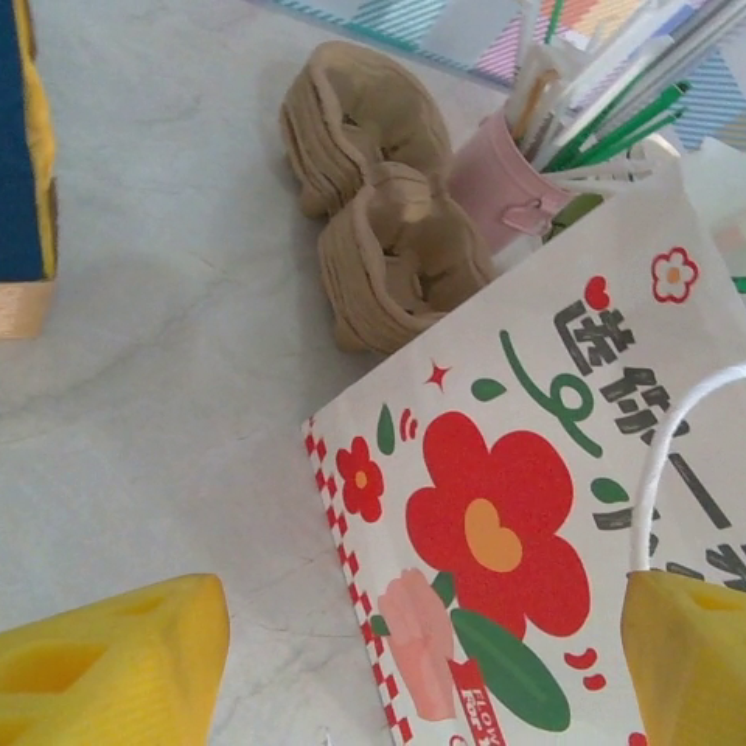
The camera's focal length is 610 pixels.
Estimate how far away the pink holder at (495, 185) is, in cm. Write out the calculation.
Physical size ≈ 9.4 cm
Edges: (464, 144), (541, 233)
Size in the image = √((541 - 464)² + (233 - 144)²) = 118 px
Distance = focal length × physical size / size in the image = 610 × 9.4 / 118 = 48.6 cm
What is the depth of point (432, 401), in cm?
28.2
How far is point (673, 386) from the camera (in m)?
0.192
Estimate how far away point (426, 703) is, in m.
0.309
